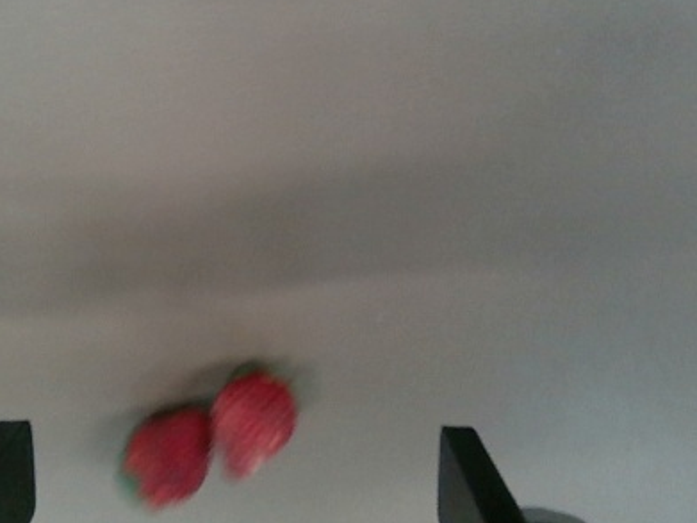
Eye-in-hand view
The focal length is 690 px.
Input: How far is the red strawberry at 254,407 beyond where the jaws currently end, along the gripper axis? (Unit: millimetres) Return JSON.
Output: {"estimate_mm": 70}
